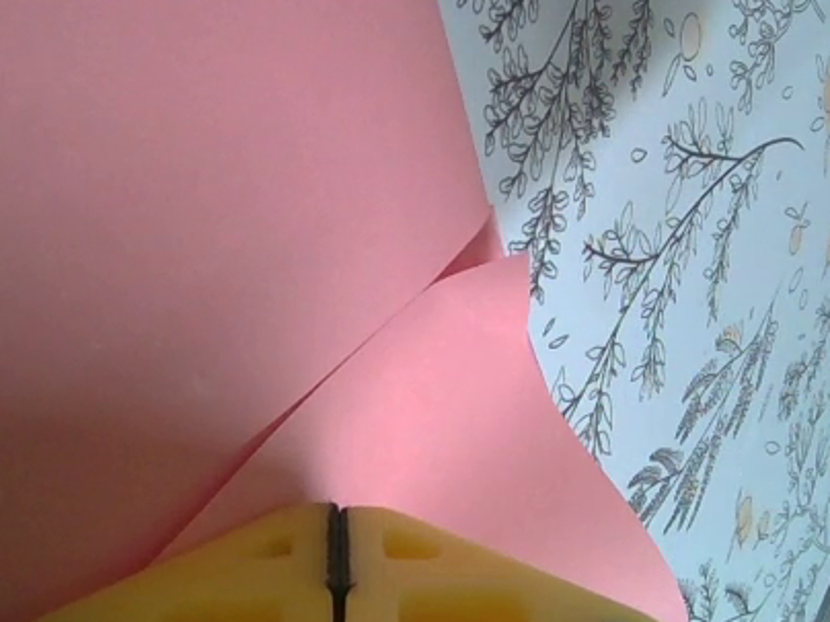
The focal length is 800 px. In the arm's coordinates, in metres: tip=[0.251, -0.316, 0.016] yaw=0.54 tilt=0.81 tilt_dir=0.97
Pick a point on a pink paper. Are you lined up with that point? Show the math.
Pink paper: at (440, 425)
Where the gripper would land if lowered straight down: (320, 536)
Offset right in the picture ≈ 0.021 m
Offset up in the picture ≈ 0.008 m
Picture right, in the arm's axes = (cos(yaw), sin(yaw)) = (cos(0.54), sin(0.54)) = (0.858, 0.514)
Picture up, in the arm's axes = (-sin(yaw), cos(yaw)) = (-0.514, 0.858)
Move = offset right × picture right + offset up × picture up = 0.021 × (0.858, 0.514) + 0.008 × (-0.514, 0.858) = (0.014, 0.018) m
Goal = tip + move = (0.251, -0.316) + (0.014, 0.018) = (0.265, -0.298) m
Length of the move = √(0.014² + 0.018²) = 0.023 m
Lined up (within 0.02 m)? 0.023 ≥ 0.02, so no
